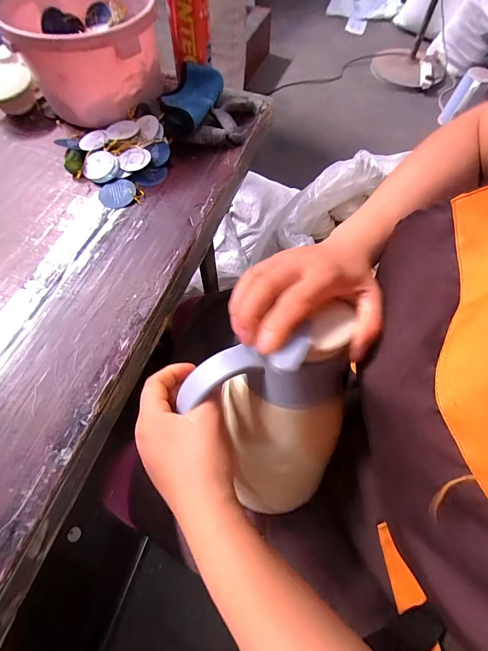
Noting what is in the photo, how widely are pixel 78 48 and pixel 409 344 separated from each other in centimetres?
54.5

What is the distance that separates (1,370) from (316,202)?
552 millimetres

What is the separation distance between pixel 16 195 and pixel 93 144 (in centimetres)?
13.7

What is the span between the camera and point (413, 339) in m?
0.22

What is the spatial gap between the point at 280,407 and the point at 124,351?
199 millimetres

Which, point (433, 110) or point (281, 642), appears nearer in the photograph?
point (281, 642)

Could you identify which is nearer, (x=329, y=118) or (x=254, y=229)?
(x=254, y=229)

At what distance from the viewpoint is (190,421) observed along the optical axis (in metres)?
0.23

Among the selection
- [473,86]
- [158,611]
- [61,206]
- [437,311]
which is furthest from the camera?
[473,86]

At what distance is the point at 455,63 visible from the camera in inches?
58.68

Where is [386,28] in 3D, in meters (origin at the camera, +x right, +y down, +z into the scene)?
(0.783, -1.632, 1.608)

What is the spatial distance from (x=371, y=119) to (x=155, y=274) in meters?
1.72

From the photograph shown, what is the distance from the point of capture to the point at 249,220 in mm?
930

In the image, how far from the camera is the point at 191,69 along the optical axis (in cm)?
50.7

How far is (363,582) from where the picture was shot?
12.15 inches

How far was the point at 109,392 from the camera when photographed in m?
0.35

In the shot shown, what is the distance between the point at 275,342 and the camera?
0.20 meters

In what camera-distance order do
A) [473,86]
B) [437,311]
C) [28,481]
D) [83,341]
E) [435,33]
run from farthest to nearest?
[435,33] → [473,86] → [83,341] → [28,481] → [437,311]

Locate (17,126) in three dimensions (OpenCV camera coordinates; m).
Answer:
(-0.386, -0.340, 0.521)

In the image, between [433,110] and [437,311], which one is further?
[433,110]

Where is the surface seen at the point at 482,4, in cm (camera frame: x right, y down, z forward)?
(106.3, -143.4, 129.3)

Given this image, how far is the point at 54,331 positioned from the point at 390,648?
17.92 inches

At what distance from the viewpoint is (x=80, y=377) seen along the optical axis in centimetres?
34.7
